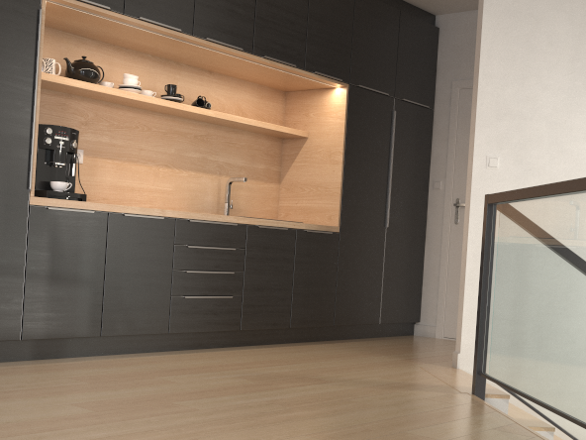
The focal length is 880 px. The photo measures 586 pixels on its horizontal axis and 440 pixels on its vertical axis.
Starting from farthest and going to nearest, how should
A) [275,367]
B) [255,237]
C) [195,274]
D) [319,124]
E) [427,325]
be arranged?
[427,325] > [319,124] > [255,237] > [195,274] > [275,367]

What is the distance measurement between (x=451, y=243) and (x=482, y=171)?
193 cm

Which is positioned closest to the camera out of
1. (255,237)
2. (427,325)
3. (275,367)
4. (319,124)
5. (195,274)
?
(275,367)

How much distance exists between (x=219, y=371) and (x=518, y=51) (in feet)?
8.73

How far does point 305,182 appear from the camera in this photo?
6684 millimetres

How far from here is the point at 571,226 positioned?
11.0ft

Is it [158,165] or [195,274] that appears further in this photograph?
[158,165]

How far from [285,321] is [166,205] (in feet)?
3.72

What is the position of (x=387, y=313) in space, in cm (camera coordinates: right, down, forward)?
(75, 75, 699)

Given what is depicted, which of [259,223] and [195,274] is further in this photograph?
[259,223]

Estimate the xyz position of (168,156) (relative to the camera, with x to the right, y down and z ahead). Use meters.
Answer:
(-0.84, -0.43, 5.96)

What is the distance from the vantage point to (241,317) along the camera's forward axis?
5.70 metres

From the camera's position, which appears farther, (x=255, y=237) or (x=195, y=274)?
(x=255, y=237)

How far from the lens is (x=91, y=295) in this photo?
188 inches

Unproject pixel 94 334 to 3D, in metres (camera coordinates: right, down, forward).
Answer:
(-1.09, 0.63, 4.80)

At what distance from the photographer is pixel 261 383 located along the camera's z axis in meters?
4.29

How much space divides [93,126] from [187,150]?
0.80 metres

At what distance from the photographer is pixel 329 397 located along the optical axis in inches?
157

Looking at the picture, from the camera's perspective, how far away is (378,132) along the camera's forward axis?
6.81 metres

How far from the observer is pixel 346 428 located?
131 inches

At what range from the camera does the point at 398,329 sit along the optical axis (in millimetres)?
7204

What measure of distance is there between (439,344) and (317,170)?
5.39 ft

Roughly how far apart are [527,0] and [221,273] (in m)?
2.52
